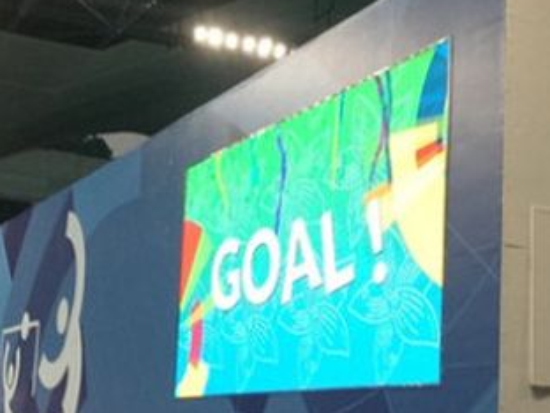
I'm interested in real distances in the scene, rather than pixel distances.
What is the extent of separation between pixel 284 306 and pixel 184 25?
959 centimetres

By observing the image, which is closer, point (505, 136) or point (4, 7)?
point (505, 136)

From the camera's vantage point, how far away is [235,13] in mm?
16695

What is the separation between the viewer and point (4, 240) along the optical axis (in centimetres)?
1384

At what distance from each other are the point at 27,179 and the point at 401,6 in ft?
67.4

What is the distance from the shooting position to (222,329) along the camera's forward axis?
770 cm

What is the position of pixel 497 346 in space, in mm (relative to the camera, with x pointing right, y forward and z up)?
(951, 5122, -598)

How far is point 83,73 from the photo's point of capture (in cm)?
1813

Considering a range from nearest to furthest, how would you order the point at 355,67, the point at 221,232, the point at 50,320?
the point at 355,67, the point at 221,232, the point at 50,320

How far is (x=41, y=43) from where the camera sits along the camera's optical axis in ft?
55.1

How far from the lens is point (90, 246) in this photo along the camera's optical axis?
34.9 ft

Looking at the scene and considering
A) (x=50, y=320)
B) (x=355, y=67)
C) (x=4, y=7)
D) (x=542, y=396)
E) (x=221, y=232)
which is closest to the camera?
(x=542, y=396)

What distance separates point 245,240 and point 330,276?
1.18 metres

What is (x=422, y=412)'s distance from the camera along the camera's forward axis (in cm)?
557

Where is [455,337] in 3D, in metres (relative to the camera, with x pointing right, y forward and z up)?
(0.81, 5.38, -0.59)

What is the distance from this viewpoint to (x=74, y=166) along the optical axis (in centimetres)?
2634

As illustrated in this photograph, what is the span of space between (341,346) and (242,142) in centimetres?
206

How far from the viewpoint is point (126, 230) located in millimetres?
9861

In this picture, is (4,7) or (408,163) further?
(4,7)

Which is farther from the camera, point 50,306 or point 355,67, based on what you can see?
point 50,306

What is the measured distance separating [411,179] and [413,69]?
1.89 feet

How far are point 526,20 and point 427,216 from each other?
100 centimetres

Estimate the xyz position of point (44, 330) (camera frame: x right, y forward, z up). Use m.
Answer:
(-2.25, 11.69, -1.21)
